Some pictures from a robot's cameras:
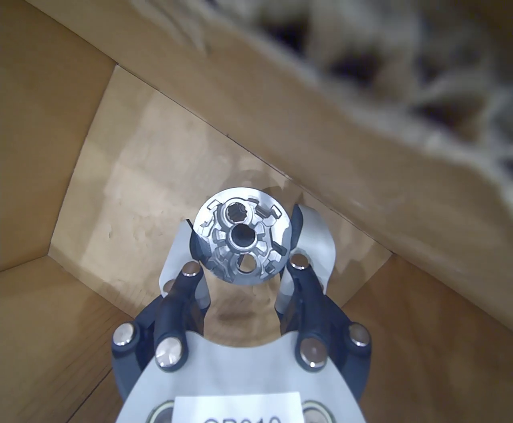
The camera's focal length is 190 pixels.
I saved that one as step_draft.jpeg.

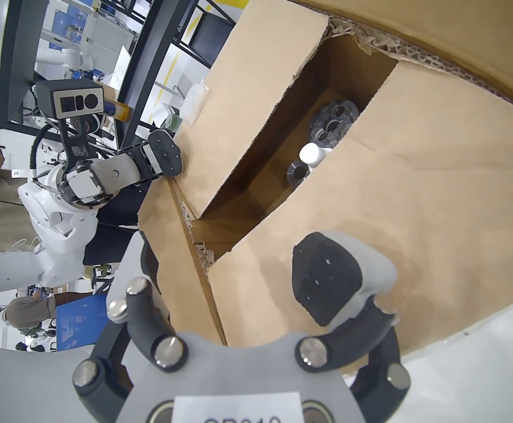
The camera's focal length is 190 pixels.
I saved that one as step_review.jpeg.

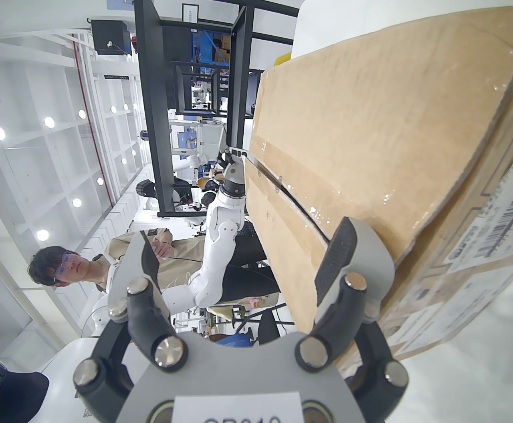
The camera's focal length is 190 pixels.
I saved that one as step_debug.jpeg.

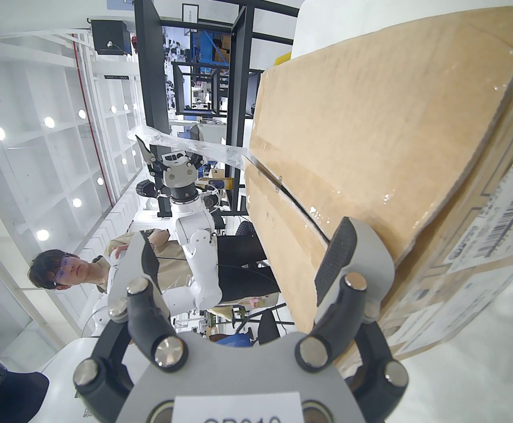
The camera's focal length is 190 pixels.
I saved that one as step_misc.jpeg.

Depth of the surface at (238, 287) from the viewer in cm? about 87.2 cm
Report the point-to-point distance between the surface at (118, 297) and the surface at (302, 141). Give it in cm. about 15.6 cm
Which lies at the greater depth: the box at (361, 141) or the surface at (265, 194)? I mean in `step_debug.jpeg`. the surface at (265, 194)
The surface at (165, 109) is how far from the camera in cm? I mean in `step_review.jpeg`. about 129.2 cm
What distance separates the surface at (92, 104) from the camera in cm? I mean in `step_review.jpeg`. about 22.0 cm
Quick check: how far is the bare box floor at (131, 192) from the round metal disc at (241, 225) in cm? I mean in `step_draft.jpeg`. about 13.0 cm
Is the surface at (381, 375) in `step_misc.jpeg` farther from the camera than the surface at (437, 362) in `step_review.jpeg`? nope
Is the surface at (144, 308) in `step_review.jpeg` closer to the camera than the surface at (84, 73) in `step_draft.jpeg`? yep
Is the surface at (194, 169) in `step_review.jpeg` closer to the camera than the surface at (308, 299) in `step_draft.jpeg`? nope
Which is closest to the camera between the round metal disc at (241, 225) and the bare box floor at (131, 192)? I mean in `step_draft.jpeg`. the round metal disc
